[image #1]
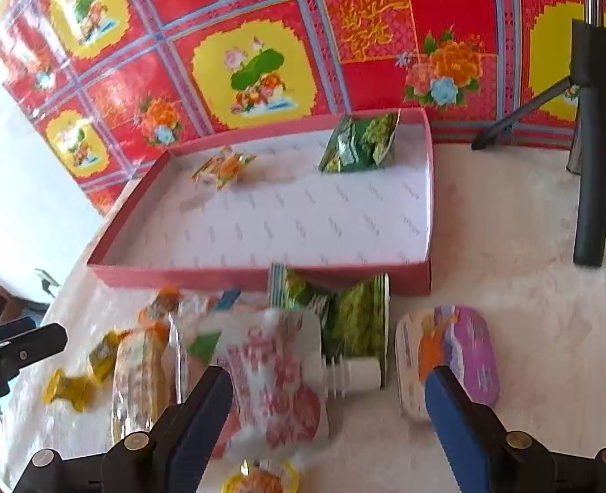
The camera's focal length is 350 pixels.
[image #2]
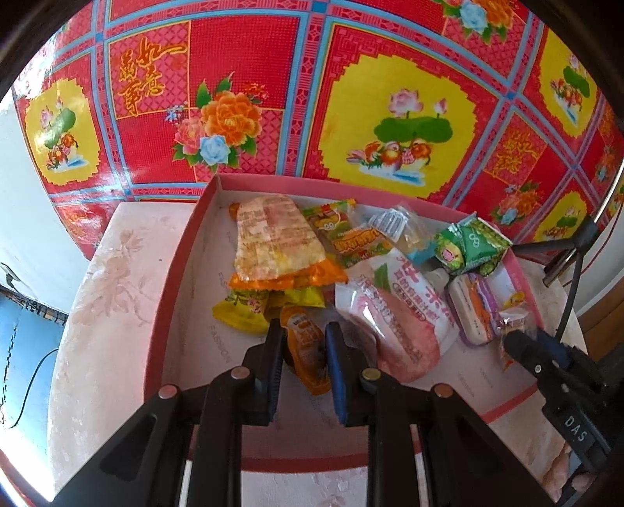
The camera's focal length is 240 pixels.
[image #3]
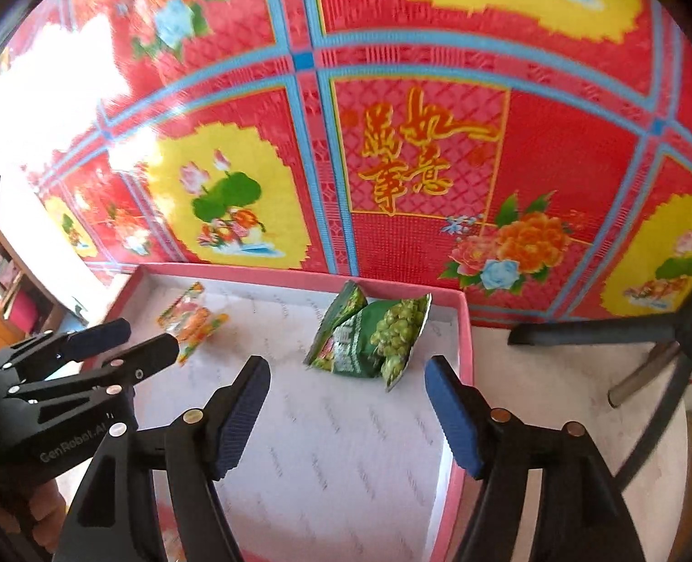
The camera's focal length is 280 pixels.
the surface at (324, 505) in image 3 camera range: 114 mm
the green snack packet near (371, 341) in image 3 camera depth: 147 mm
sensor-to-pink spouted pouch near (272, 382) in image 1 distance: 139 mm
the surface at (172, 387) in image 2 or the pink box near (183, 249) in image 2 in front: the surface at (172, 387) in image 2
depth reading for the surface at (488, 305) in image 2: 144 mm
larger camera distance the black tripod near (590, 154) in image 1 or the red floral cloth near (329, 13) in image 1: the red floral cloth
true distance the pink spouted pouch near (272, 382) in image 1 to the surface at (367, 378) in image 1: 43 mm
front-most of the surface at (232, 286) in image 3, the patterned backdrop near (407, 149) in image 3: the patterned backdrop near (407, 149) in image 3
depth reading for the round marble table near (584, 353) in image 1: 133 mm
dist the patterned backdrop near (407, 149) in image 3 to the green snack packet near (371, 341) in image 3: 97 mm
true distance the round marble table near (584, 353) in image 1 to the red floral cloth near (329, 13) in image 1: 287 mm
